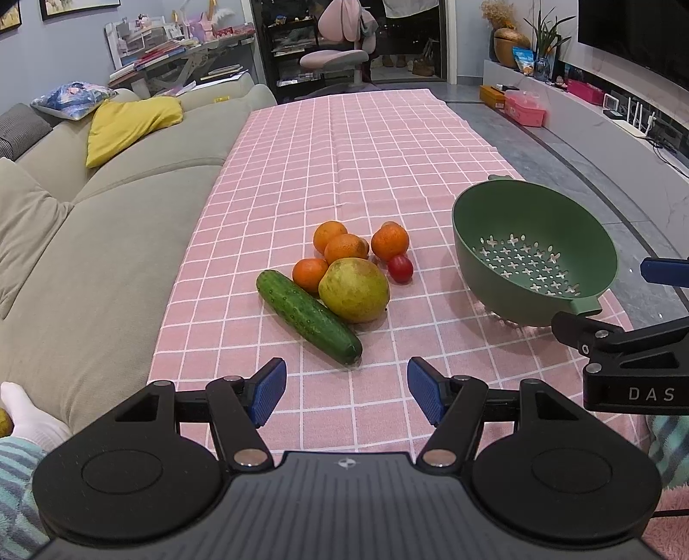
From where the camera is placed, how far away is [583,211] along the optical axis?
30.0 cm

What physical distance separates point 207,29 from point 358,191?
7.978 feet

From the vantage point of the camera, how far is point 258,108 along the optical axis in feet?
3.833

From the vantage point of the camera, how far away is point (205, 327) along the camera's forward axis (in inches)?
13.58

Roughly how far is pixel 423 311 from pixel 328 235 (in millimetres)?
141

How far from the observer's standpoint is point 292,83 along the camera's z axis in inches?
87.60

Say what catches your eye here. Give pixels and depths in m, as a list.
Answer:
- beige sofa (86,224): 0.565 m
- yellow cushion (128,125): 0.901 m
- empty green colander (534,250): 0.367 m
- large yellow-green pear (353,290): 0.287 m
- dark green cucumber (308,315): 0.298 m
- small red tomato (400,269): 0.347 m

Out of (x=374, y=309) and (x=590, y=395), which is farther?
(x=374, y=309)

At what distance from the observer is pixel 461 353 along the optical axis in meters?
0.290

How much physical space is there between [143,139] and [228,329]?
104.7 cm

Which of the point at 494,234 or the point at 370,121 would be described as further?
the point at 370,121

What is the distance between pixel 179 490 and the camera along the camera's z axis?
4.6cm

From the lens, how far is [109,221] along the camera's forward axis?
557mm

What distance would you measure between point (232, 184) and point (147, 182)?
0.305 m

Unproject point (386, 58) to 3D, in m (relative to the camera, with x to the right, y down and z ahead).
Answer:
(0.483, -2.707, 3.083)

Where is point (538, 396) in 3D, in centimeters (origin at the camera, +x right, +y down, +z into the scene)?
(5.8, 3.3, 8.0)

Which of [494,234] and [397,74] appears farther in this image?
[397,74]

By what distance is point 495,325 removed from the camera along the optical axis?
0.306 metres
